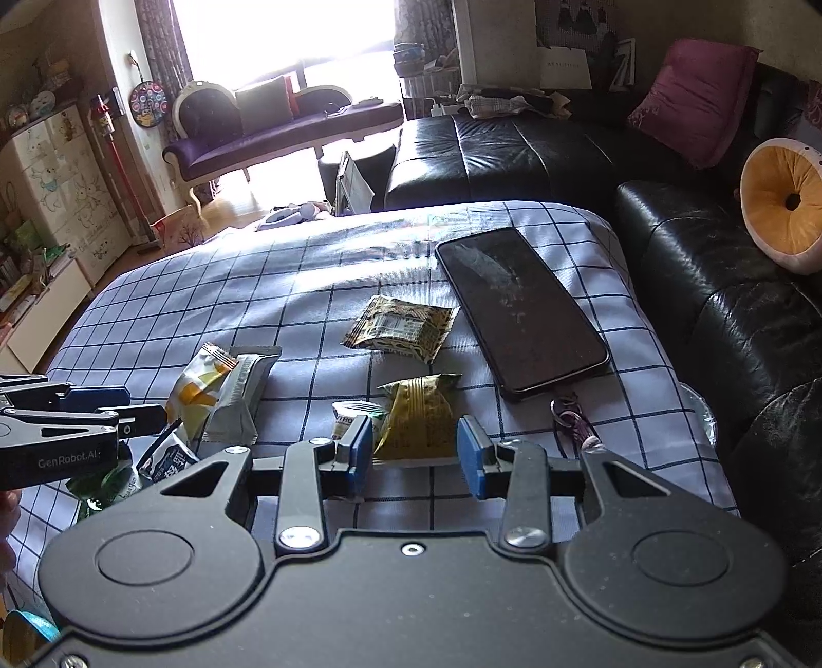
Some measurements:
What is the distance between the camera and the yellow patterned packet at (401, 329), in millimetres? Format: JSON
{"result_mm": 254}
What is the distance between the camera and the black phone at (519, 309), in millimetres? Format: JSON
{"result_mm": 260}
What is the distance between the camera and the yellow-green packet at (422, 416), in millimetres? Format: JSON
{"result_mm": 200}
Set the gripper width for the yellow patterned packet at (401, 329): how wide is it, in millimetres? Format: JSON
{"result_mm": 37}
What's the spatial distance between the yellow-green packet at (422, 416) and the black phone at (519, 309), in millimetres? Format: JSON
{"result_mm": 111}
